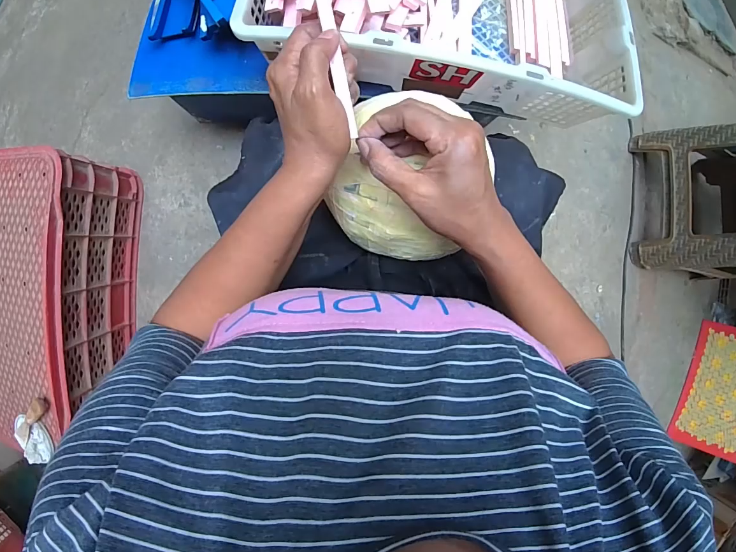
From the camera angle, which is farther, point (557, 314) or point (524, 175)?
point (524, 175)

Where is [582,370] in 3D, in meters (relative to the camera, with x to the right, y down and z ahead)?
(0.178, 0.080, 0.284)

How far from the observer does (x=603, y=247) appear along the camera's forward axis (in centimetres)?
86.5

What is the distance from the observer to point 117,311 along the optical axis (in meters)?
0.71

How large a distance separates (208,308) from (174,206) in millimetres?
607

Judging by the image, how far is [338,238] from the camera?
1.310ft

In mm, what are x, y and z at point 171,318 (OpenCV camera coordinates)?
(-154, 35, 280)

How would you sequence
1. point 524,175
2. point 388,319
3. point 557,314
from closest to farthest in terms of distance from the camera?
point 388,319
point 557,314
point 524,175

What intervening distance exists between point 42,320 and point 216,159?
1.612 feet

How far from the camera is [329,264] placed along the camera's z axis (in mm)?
402

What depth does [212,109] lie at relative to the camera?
70.3 cm

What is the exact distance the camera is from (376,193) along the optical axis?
0.32 m

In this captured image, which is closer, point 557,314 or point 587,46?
point 557,314

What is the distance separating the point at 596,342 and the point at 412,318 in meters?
0.20

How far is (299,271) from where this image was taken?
398 millimetres

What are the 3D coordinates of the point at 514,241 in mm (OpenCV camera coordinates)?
(107, -24, 271)

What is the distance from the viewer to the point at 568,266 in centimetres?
85.9

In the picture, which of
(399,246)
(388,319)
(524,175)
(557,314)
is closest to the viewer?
(388,319)

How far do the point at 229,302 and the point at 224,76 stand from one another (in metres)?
0.37

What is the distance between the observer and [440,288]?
15.73 inches

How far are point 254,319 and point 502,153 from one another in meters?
0.32

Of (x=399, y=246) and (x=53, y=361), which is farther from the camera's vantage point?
(x=53, y=361)

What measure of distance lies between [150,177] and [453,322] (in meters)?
0.81
